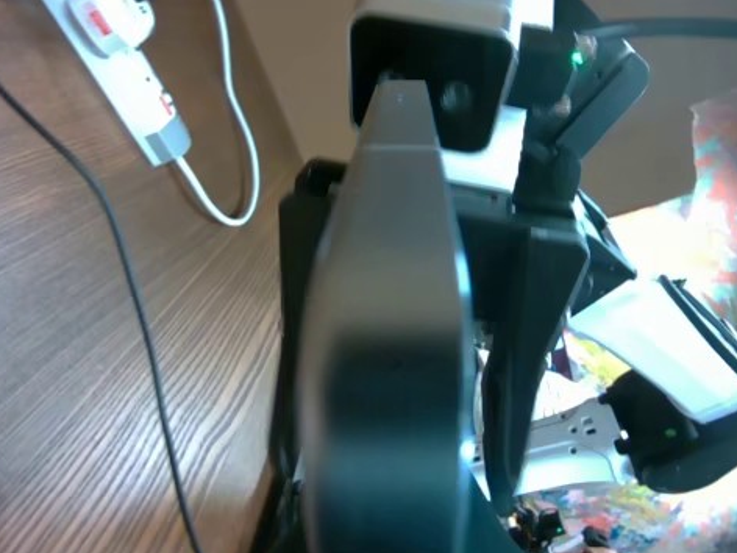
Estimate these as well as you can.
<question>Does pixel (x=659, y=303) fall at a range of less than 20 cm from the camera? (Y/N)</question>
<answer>N.</answer>
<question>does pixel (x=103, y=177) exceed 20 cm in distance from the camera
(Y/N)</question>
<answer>Y.</answer>
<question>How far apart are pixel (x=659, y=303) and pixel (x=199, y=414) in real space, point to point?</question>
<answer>Around 38.4 cm.</answer>
